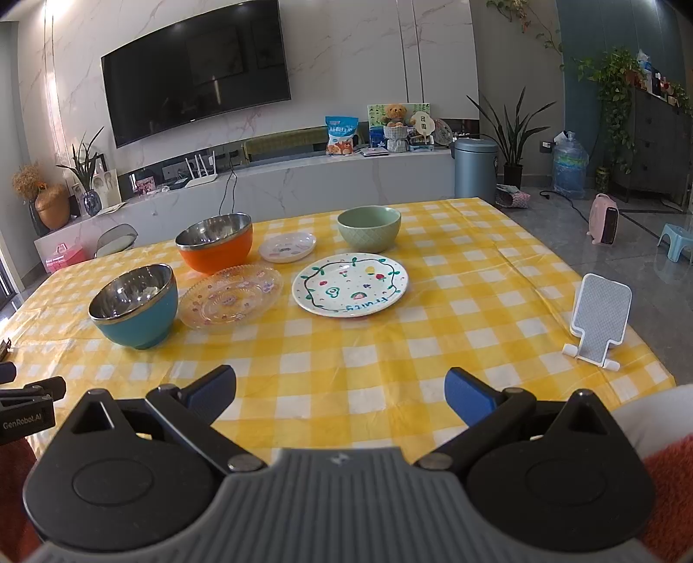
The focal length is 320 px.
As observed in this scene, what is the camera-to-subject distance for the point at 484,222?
1.822ft

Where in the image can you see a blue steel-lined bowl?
(137, 308)

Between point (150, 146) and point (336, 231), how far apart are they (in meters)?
1.884

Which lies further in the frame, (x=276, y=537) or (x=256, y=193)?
(x=256, y=193)

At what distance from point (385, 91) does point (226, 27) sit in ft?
3.405

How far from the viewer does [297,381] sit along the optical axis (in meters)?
0.293

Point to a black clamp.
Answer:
(26, 403)

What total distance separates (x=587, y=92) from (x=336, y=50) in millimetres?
1845

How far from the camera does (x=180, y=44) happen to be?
4.334 ft

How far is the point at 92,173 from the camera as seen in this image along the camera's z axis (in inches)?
65.97

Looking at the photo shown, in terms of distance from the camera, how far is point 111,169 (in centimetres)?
175.2

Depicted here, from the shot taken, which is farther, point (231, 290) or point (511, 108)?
point (511, 108)

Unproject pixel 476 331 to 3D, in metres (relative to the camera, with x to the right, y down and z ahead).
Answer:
(0.142, 0.040, 0.322)

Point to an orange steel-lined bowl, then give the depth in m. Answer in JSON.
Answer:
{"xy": [217, 243], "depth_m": 0.432}

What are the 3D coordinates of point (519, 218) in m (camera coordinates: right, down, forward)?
(0.953, -0.396, 1.529)

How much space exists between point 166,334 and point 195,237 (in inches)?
7.71

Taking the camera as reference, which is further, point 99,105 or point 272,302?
point 99,105

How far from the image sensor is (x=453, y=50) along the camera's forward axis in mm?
1507

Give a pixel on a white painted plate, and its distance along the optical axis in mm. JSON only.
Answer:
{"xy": [351, 284], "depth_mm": 415}

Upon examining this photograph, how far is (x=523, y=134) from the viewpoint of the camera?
1591 millimetres

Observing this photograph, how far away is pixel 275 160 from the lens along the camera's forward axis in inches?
72.69

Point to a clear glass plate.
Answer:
(232, 297)

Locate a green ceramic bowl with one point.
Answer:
(369, 228)
